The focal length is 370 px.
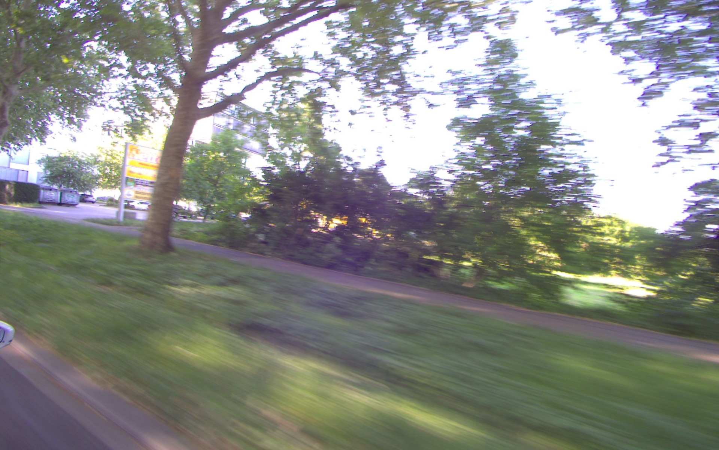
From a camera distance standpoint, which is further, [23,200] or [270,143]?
[23,200]

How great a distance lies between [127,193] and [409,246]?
18.9 meters

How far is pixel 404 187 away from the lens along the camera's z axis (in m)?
14.9

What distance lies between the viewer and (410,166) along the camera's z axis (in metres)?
15.5

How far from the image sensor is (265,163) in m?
19.2

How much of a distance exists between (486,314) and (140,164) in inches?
905

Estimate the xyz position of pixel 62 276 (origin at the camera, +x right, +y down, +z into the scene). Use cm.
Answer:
(-537, 72, 664)

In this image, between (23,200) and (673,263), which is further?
(23,200)

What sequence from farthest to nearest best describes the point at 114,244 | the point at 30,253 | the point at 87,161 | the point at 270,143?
the point at 87,161, the point at 270,143, the point at 114,244, the point at 30,253

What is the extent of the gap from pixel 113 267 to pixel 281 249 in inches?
305

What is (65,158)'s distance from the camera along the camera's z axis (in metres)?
60.7

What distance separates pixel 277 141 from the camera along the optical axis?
18983 mm

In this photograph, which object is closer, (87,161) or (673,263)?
(673,263)

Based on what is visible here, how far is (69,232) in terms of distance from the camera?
12.8 m

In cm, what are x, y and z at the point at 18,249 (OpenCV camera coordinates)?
(-783, 33, 845)

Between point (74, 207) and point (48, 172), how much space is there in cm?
3306

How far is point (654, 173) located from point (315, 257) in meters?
11.4

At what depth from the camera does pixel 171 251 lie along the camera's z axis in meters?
10.4

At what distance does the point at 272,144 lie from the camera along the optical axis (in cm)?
1847

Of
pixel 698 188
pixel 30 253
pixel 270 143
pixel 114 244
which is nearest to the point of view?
pixel 30 253

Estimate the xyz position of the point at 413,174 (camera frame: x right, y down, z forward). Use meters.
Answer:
(2.24, -2.49, 15.79)

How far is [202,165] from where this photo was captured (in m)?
27.7

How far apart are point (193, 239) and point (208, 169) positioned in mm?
12990
